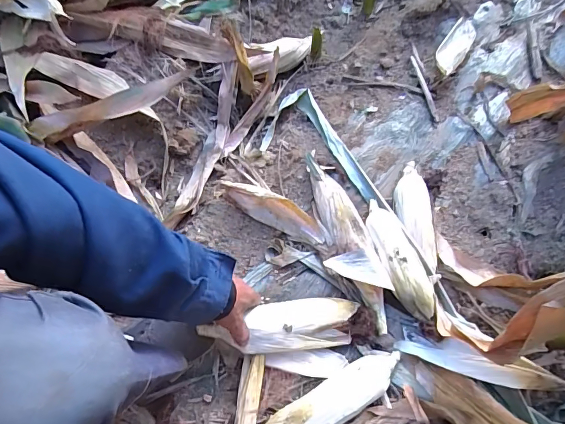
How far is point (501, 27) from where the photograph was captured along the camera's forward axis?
107.9 cm

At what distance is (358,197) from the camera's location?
83.5cm

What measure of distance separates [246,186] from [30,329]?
0.531 metres

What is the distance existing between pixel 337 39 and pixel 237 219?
0.611 metres

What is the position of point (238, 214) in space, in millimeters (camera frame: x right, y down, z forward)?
(-89, 5, 792)

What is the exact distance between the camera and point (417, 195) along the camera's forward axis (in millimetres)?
789

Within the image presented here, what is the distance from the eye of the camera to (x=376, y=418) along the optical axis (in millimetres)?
634

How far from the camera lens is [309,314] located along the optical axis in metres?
0.675

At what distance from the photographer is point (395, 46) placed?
3.346ft

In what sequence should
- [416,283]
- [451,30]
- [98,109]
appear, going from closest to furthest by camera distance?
1. [416,283]
2. [98,109]
3. [451,30]

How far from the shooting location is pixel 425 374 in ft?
2.061

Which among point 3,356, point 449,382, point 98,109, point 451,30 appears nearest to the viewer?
point 3,356

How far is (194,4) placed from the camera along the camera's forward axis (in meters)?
0.933

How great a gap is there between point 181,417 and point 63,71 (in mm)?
699

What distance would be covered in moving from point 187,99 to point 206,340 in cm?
53.0

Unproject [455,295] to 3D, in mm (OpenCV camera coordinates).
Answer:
(315, 153, 726)

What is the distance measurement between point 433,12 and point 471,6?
13.4 cm

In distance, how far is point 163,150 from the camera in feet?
2.829

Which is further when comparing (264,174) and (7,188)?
(264,174)

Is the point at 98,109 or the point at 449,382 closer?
the point at 449,382

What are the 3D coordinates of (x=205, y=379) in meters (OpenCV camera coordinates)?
(-0.134, 0.289, 0.677)

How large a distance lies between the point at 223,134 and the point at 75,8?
1.373 feet

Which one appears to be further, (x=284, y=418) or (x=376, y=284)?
(x=376, y=284)
